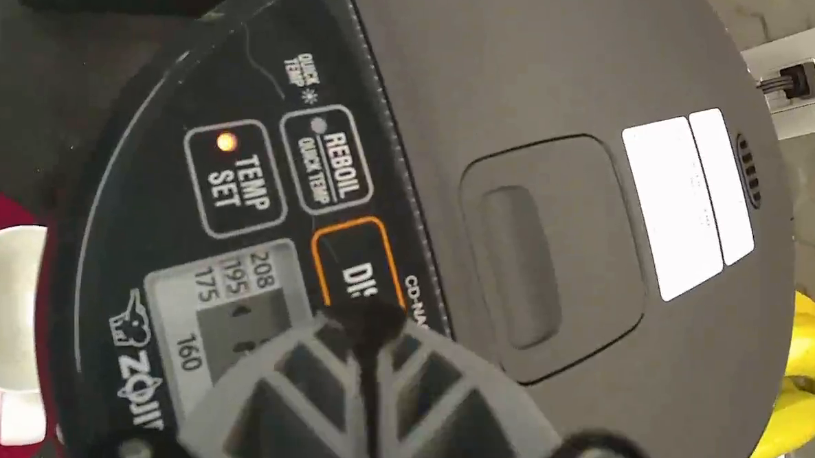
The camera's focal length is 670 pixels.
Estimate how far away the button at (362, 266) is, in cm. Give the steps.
Actual span ≈ 1.7 cm
Edges: (319, 275), (393, 260)
Span in the image = √((393 − 319)² + (275 − 260)²) = 76 px
Distance from the camera = focal length × actual span ÷ span in the image = 670 × 1.7 ÷ 76 = 15.0 cm
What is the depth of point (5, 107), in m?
0.412
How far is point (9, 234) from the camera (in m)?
0.314
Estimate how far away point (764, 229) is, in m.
0.243
